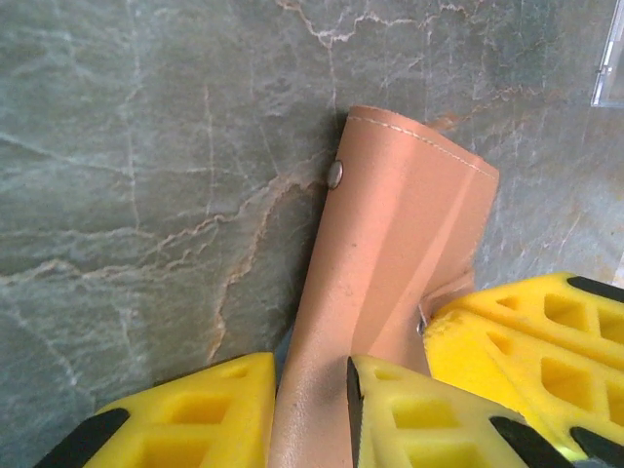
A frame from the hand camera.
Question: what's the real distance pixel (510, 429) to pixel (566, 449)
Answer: Best guess: 2.8 cm.

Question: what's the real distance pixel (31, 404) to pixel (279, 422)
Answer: Best guess: 5.5 cm.

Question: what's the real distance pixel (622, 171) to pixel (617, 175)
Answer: Best guess: 1.5 cm.

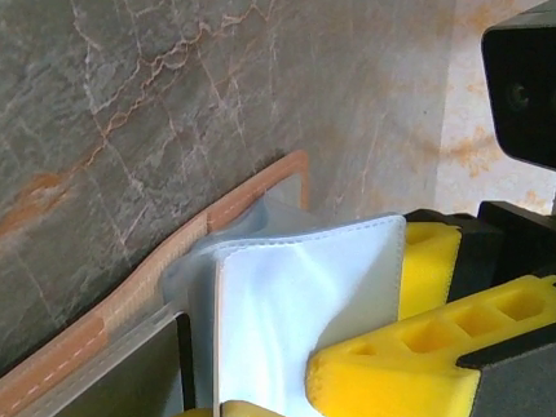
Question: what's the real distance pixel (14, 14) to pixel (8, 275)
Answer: Best guess: 3.6 cm.

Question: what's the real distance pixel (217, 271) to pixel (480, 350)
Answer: Best guess: 6.0 cm.

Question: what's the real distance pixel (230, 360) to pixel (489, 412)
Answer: Best guess: 5.7 cm.

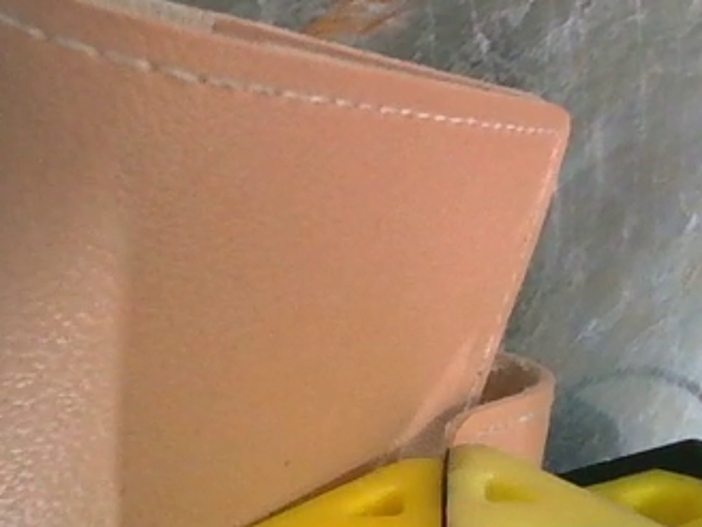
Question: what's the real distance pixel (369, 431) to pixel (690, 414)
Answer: Best guess: 19.6 cm.

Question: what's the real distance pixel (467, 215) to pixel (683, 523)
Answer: Best guess: 7.8 cm.

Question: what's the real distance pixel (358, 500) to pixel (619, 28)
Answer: Best guess: 8.9 cm.

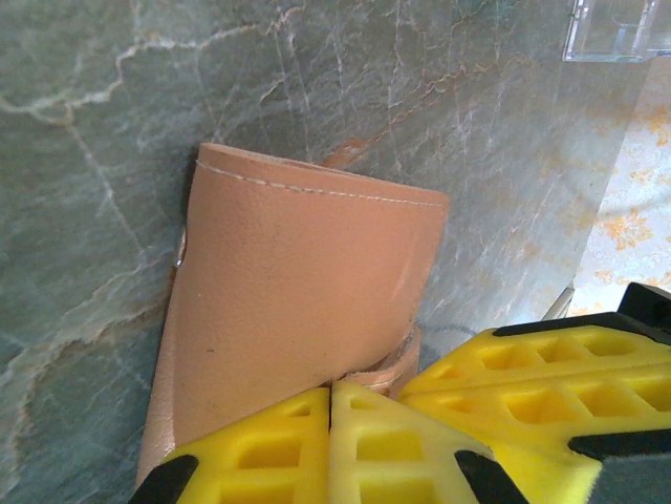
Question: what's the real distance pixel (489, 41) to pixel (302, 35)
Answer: Best guess: 8.4 cm.

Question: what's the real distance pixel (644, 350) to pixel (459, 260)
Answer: Best guess: 8.5 cm.

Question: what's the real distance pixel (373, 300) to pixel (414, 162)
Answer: Best guess: 4.7 cm.

